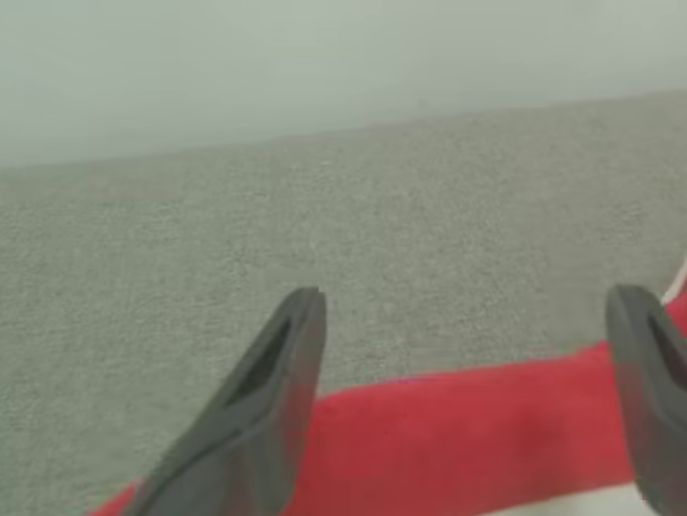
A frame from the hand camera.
Question: From the camera's point of view, is point [562, 126] more than 30 in away? Answer yes or no.
Answer: No

Question: how much behind point [674, 281] is point [660, 168]
Roughly is fine.
Answer: Approximately 3 in

Question: Find the distance between point [667, 448] and point [660, 168]. Roughly is fine.
Answer: Approximately 10 in

Question: Which has more distance from the camera: point [256, 291] or point [667, 448]?
Answer: Point [256, 291]

Question: How much distance separates the camera from point [393, 337]? Roughly is fine.
Answer: Approximately 9 in

Question: how far away is point [393, 337] from point [562, 126]
Roughly is fine.
Answer: Approximately 7 in

Question: Estimate depth: point [374, 135]. Roughly is fine.
Answer: Approximately 14 in

